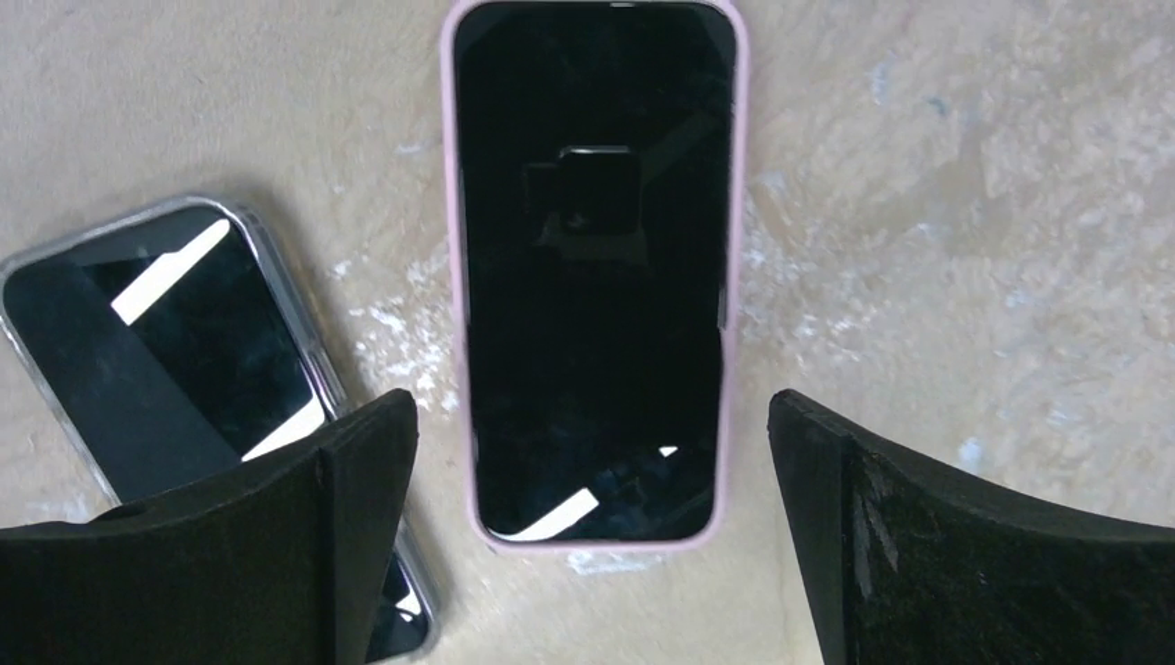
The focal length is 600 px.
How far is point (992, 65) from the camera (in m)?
0.16
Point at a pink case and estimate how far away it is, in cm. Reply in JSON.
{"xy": [736, 243], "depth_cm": 16.0}
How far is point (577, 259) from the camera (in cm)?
15.8
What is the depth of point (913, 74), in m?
0.16
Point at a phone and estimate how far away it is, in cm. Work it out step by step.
Pixel: (597, 86)
Endpoints: (453, 275), (736, 275)
Span in pixels = 736 - 453 = 283 px
Actual span: about 7.6 cm
Depth = focal length * actual span / span in pixels = 600 * 7.6 / 283 = 16.1 cm
